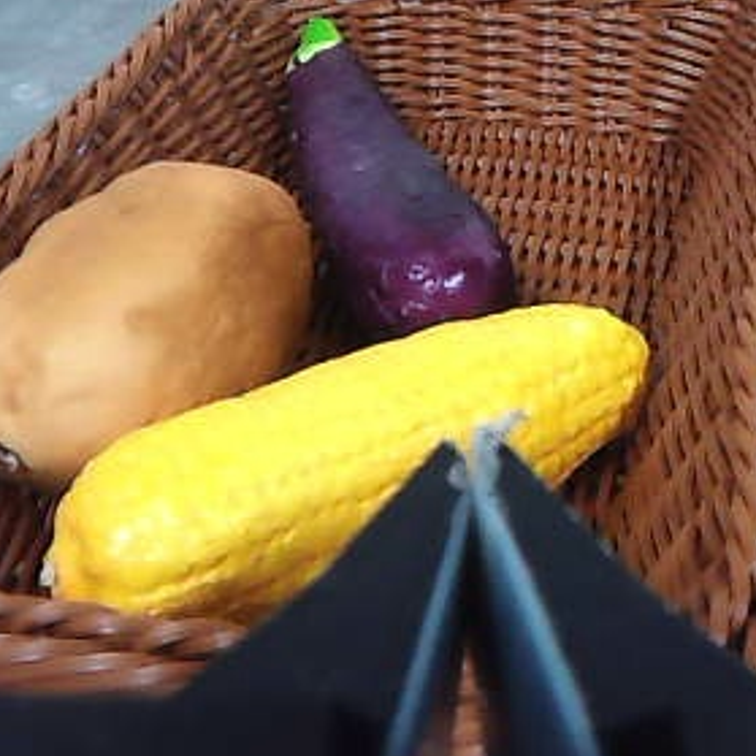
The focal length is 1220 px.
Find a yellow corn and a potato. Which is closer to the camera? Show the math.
Yellow corn: pixel (215, 508), depth ≈ 21.6 cm
Potato: pixel (155, 302), depth ≈ 24.6 cm
Depths: 21.6 < 24.6
Closer to the camera: yellow corn
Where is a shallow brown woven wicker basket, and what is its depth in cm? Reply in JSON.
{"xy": [619, 98], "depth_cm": 40.2}
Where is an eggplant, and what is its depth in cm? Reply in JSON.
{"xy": [415, 250], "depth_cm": 28.2}
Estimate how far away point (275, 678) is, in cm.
8.1
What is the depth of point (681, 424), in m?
0.251
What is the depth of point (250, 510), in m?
0.218
